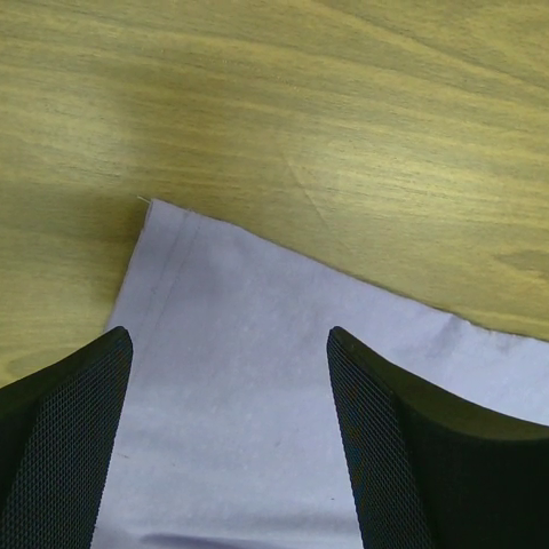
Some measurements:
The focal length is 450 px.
### The cloth located at (228, 462) within 0.2 m of the fingers' ends? Return a boolean.
True

